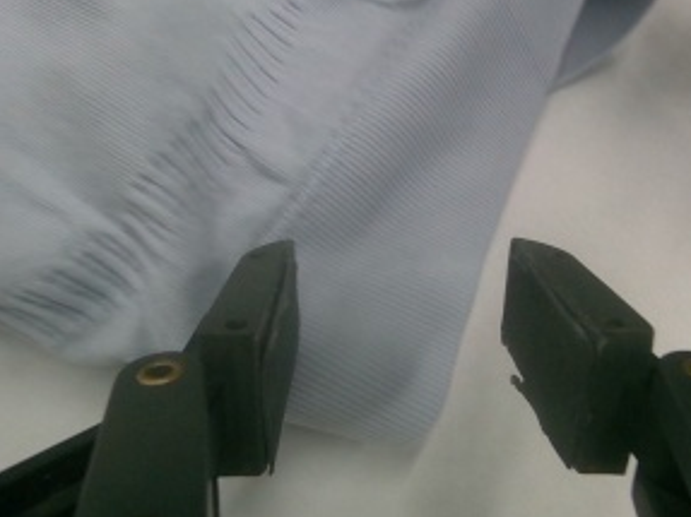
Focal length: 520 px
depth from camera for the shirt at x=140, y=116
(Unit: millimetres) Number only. 125
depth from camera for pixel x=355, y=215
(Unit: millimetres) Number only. 119
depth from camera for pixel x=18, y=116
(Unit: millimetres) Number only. 121
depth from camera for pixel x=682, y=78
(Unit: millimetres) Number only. 256
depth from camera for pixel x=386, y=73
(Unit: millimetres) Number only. 142
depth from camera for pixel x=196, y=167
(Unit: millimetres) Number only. 120
